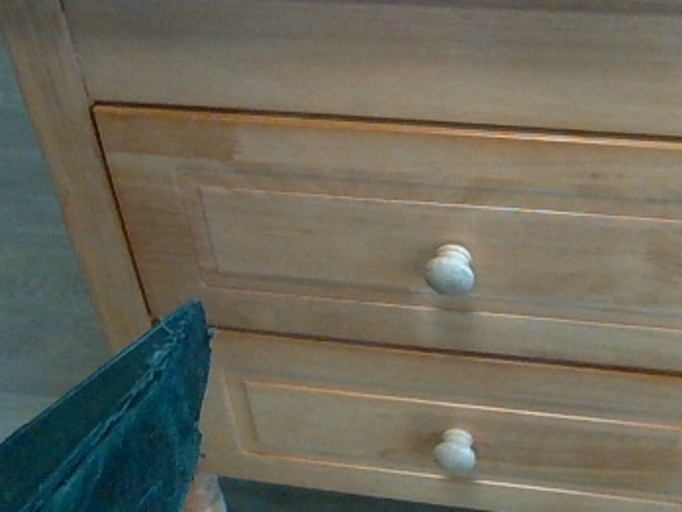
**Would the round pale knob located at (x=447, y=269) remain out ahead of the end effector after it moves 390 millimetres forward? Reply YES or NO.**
NO

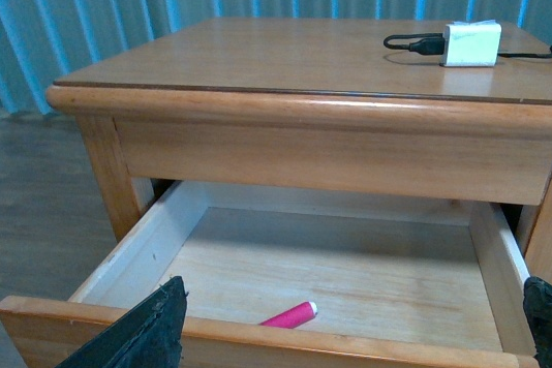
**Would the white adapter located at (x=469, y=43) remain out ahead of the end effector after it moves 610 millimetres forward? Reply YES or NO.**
NO

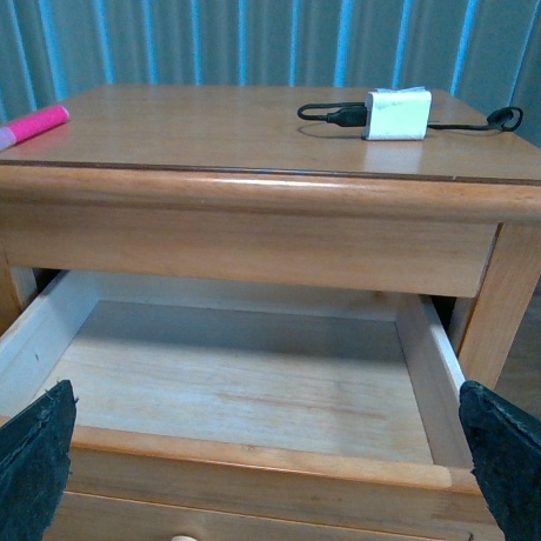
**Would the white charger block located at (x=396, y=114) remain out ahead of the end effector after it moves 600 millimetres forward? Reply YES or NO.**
NO

